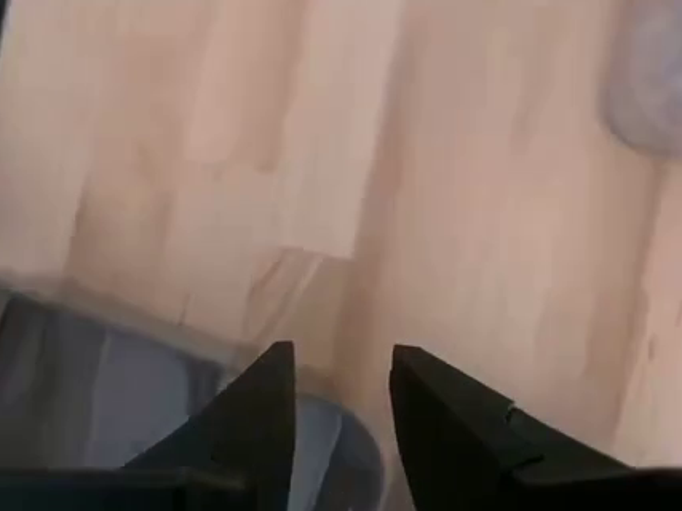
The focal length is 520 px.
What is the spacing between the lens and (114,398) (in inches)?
9.30

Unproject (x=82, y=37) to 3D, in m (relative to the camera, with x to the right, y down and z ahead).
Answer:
(-0.124, -0.105, 0.242)

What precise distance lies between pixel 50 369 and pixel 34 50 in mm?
154

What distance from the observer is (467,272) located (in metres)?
0.250

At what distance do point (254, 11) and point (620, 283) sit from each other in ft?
0.710

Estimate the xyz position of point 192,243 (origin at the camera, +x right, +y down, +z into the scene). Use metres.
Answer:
(-0.071, -0.006, 0.241)

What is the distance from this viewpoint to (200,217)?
0.242 meters

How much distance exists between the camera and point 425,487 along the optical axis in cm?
8.6

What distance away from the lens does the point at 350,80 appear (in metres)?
0.250

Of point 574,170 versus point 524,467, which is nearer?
point 524,467

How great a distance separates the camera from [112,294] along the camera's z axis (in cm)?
23.7

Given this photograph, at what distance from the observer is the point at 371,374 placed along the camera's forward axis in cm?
24.5

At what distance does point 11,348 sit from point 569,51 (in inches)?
11.89

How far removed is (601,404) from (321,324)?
0.137 meters

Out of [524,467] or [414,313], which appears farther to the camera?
[414,313]

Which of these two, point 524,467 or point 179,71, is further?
point 179,71

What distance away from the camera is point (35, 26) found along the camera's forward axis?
24.0cm

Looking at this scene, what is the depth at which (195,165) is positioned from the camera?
24.3cm

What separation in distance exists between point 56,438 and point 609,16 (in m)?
0.332

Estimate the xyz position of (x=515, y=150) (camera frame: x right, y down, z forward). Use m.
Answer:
(0.082, -0.049, 0.254)

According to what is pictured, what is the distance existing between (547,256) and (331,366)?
0.114m
